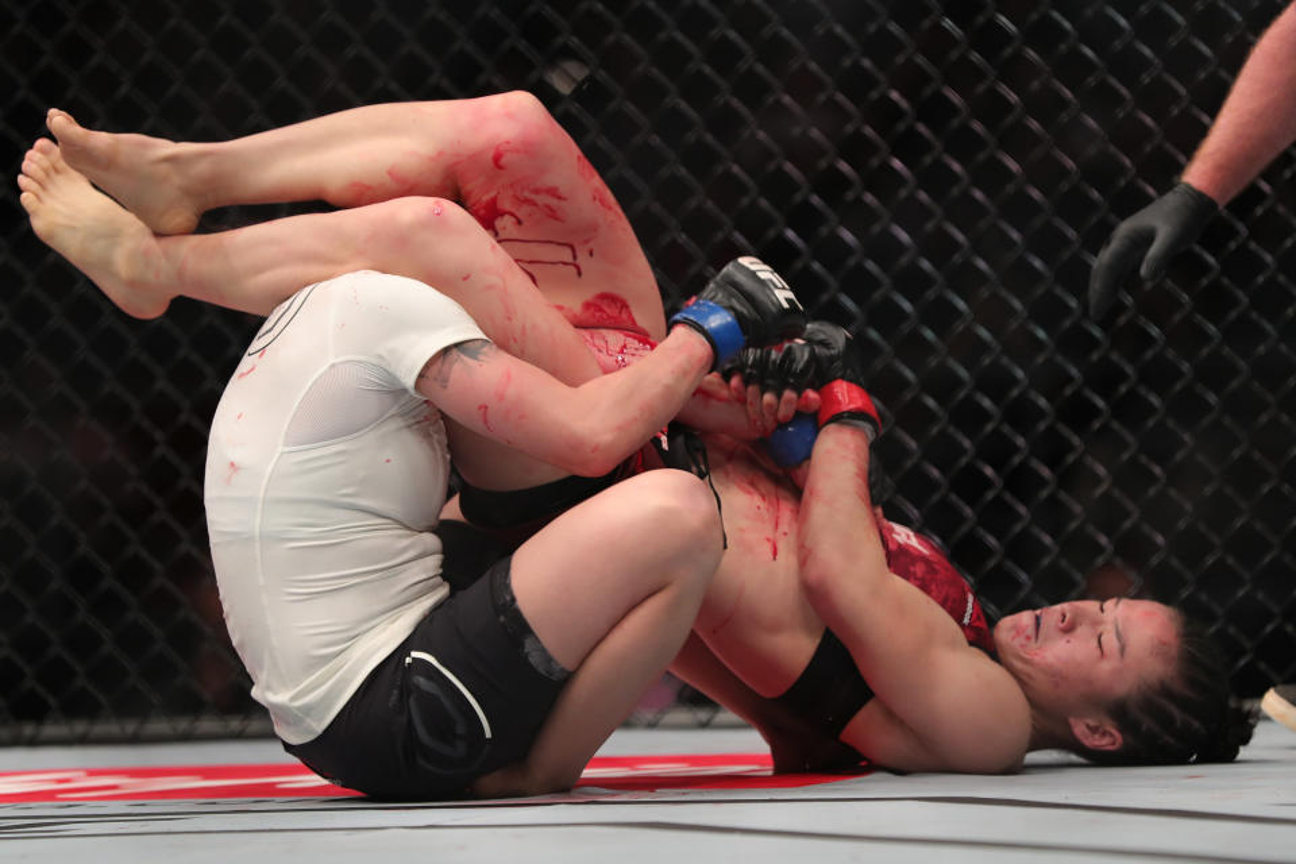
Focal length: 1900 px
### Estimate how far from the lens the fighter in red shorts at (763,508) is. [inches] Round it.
The depth is 77 inches.

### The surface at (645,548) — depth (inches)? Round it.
Looks like 65 inches.

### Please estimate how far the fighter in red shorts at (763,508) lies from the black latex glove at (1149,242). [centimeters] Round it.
That's roughly 64 centimeters.

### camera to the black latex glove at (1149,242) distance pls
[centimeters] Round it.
Approximately 226 centimeters.

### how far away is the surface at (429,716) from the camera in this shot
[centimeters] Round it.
It's roughly 166 centimeters from the lens.

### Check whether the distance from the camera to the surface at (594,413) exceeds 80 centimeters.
yes

